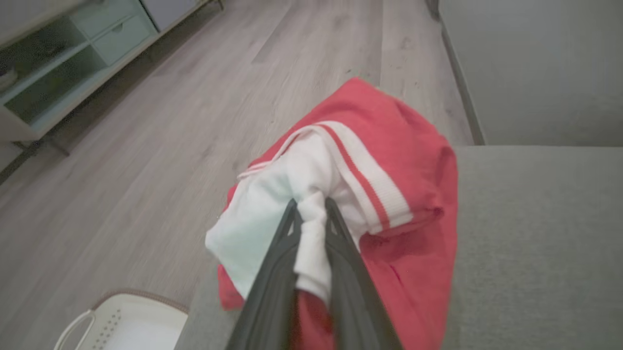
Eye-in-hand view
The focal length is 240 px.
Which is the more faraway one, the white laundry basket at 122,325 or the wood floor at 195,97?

wood floor

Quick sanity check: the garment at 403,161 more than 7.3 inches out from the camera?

nope

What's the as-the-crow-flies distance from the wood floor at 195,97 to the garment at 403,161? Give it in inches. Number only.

55

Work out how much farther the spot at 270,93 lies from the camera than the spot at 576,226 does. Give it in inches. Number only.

37

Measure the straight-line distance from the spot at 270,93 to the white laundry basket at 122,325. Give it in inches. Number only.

39

